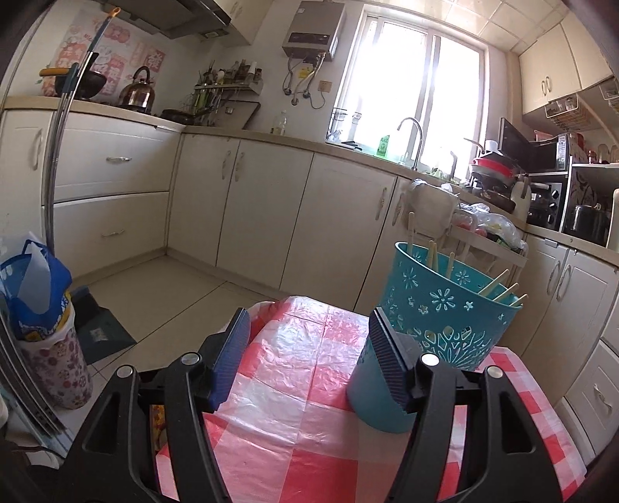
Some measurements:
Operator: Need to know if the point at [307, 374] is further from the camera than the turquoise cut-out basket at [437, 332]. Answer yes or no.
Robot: yes
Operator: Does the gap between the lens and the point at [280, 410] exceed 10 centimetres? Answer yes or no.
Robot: yes
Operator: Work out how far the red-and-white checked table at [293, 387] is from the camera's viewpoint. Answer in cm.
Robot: 21.1 centimetres
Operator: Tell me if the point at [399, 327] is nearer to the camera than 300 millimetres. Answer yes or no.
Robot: yes
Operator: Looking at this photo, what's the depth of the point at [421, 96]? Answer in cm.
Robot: 132.7 centimetres
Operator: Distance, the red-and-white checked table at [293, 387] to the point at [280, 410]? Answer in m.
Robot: 0.035 metres
